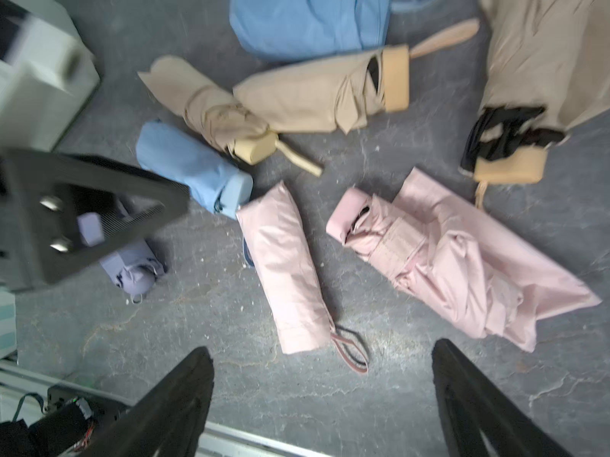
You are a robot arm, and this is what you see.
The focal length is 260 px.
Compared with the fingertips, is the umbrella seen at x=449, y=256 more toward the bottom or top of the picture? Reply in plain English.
The umbrella seen at x=449, y=256 is nearer the top of the picture than the fingertips.

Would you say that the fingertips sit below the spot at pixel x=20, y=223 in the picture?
Yes.

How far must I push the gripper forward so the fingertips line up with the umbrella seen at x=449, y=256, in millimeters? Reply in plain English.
Along the gripper's pointing direction, the umbrella seen at x=449, y=256 lies ahead of the fingertips by 109 mm.

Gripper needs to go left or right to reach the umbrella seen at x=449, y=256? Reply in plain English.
With respect to the fingers, the umbrella seen at x=449, y=256 is located on the right.

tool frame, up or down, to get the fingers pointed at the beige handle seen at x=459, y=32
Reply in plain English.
For pointing at the beige handle seen at x=459, y=32, the required vertical shift in the gripper's own frame is up.

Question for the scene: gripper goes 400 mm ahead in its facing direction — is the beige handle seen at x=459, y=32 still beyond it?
no

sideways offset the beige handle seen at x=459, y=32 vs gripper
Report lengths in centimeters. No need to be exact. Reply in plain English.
Compared with the fingertips, the beige handle seen at x=459, y=32 sits off to the side by 12 cm right.

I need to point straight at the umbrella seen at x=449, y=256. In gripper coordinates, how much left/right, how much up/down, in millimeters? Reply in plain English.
In the end effector's frame, pointing the fingers straight at the umbrella seen at x=449, y=256 calls for a shift of 104 mm right and 26 mm down.

